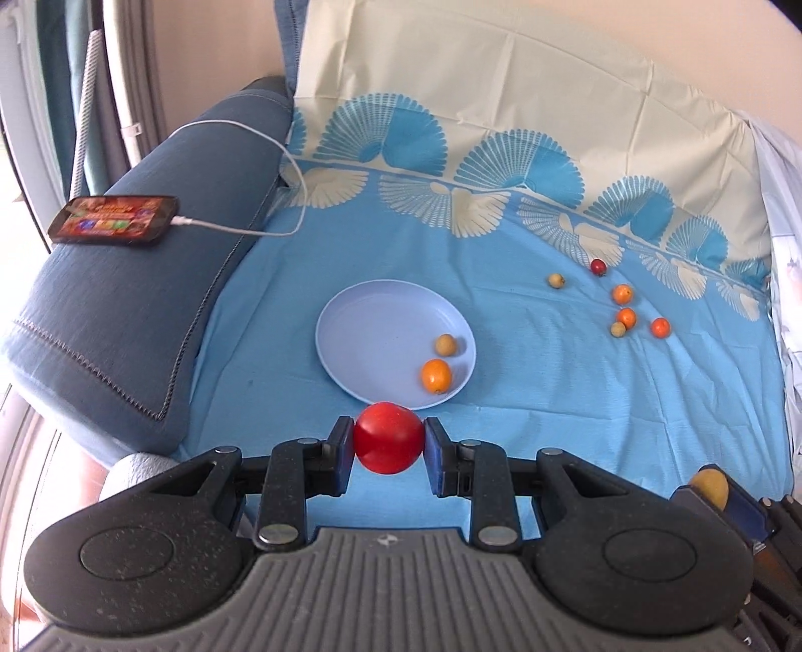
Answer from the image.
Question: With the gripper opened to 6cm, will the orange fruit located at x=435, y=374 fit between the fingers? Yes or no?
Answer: yes

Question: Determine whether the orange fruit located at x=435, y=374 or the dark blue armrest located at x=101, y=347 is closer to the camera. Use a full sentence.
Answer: Comparing the orange fruit located at x=435, y=374 with the dark blue armrest located at x=101, y=347, the nearer to the camera is the dark blue armrest.

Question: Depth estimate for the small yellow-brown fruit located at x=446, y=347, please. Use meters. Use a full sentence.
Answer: The camera is separated from the small yellow-brown fruit located at x=446, y=347 by 0.444m.

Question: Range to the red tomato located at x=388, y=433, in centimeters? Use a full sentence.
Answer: Relative to the camera, the red tomato located at x=388, y=433 sits at a depth of 13.5cm.

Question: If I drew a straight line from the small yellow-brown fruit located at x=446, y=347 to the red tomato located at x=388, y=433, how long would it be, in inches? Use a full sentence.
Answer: A straight line from the small yellow-brown fruit located at x=446, y=347 to the red tomato located at x=388, y=433 would be 12.5in long.

